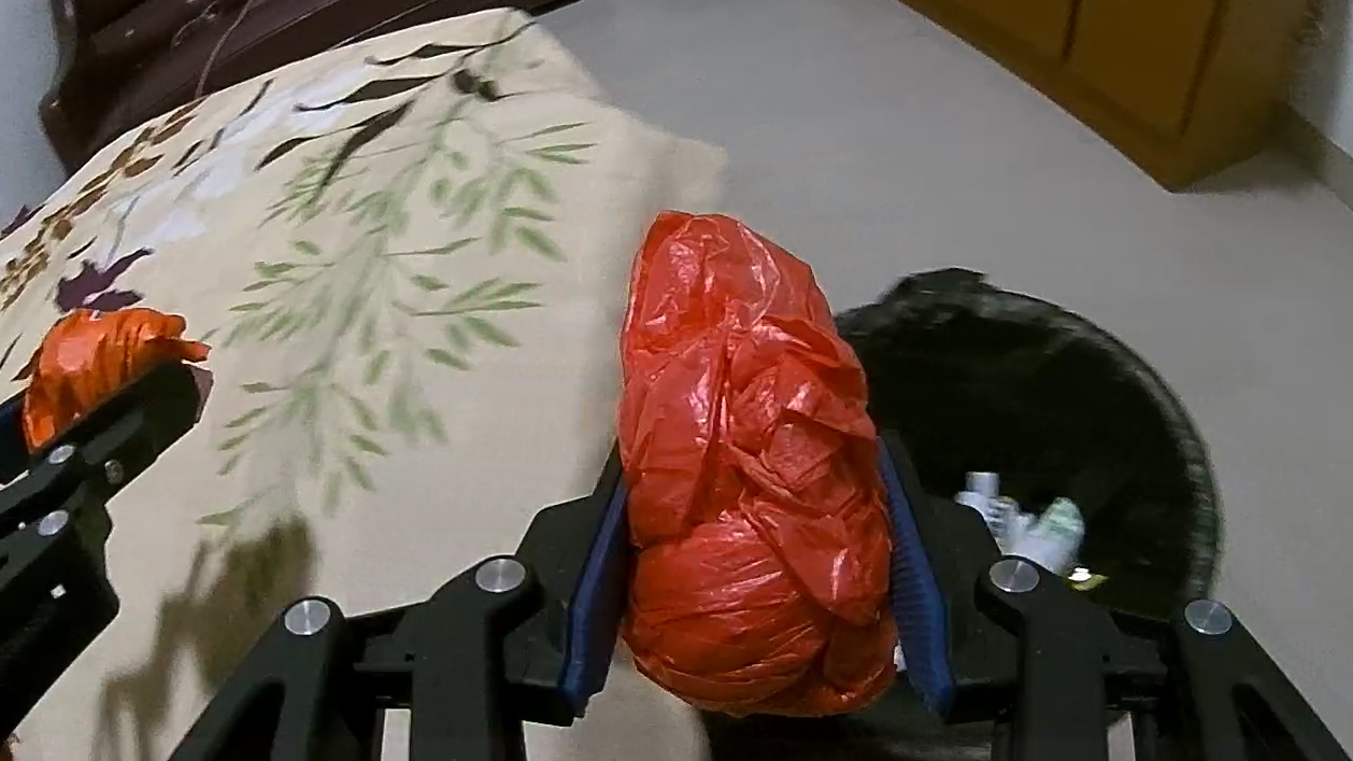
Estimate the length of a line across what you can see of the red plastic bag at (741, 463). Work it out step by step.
Real span ≈ 3.7 cm
Edge pixels: (625, 467), (876, 459)
Apparent span = sqrt((876 - 625)^2 + (467 - 459)^2) = 251 px
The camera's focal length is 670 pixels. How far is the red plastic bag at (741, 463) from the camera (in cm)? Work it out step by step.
Distance from the camera = focal length * real span / apparent span = 670 * 3.7 / 251 = 9.9 cm
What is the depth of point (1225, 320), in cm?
93.3
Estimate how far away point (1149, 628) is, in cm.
6.5
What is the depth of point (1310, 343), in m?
0.88
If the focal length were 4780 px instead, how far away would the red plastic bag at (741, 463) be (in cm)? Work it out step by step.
Distance from the camera = focal length * real span / apparent span = 4780 * 3.7 / 251 = 70.5 cm
